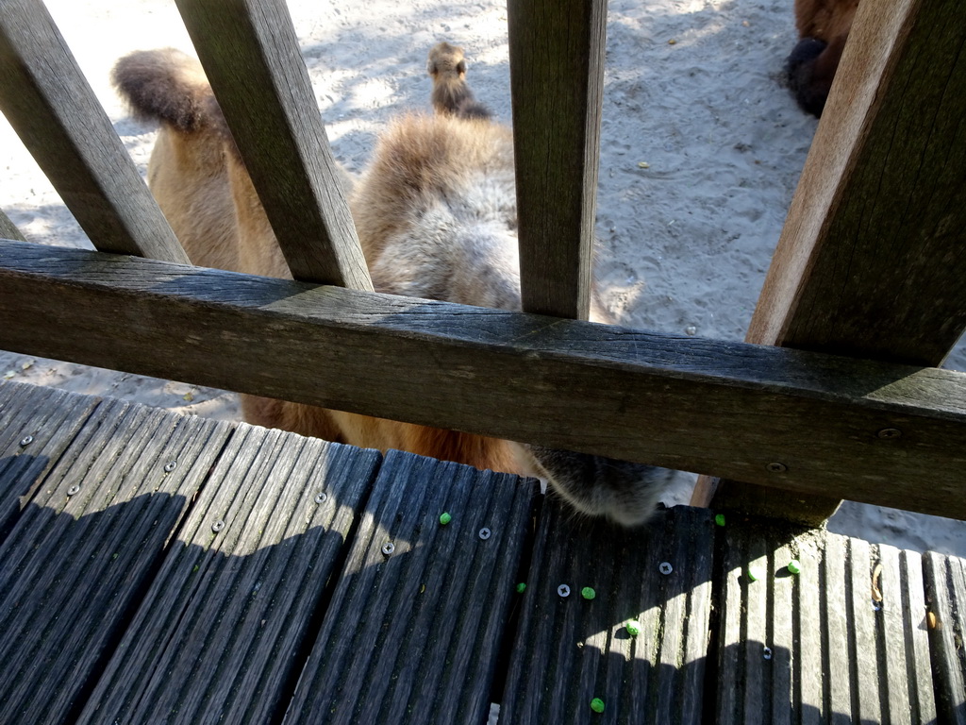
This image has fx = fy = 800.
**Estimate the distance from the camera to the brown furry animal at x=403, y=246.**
1196 millimetres.

